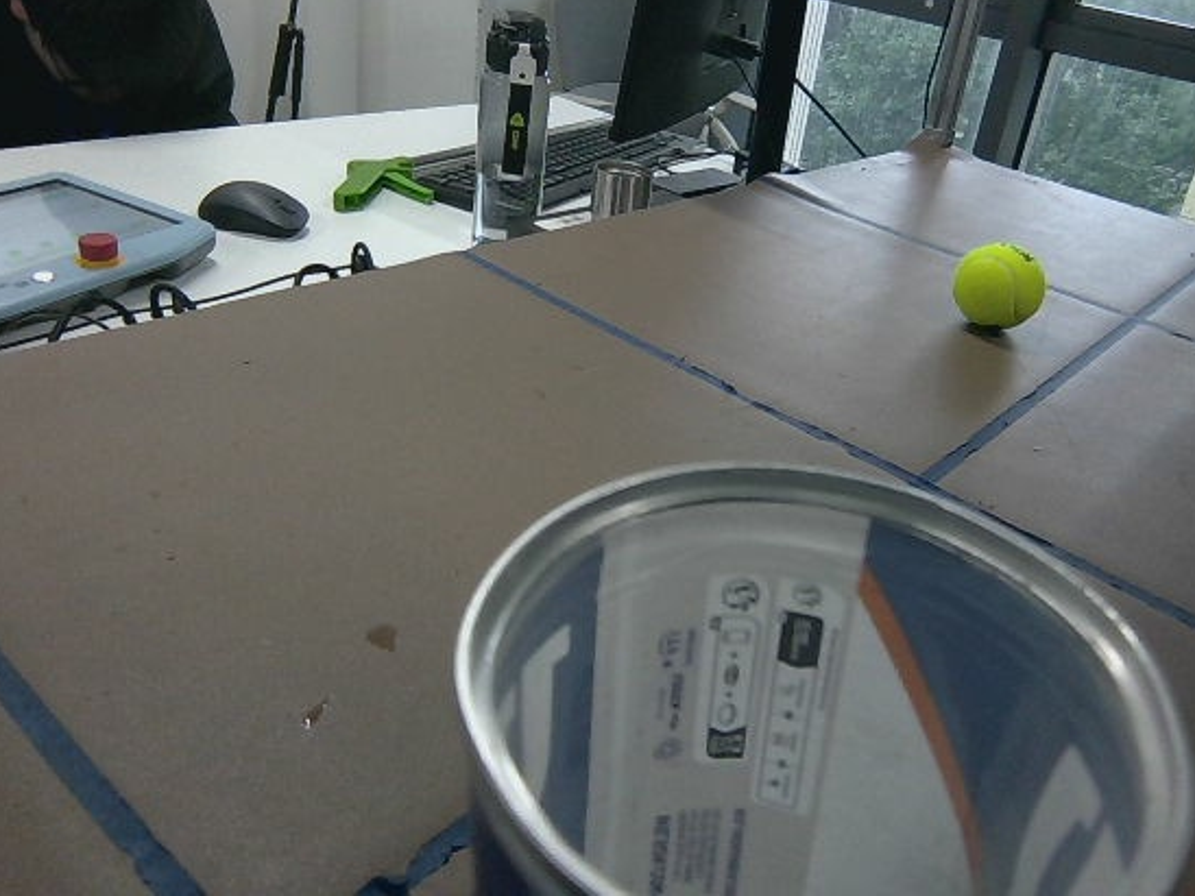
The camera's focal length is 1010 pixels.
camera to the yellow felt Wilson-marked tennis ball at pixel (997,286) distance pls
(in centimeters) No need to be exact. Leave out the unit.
75
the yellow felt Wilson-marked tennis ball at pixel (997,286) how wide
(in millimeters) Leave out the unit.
66
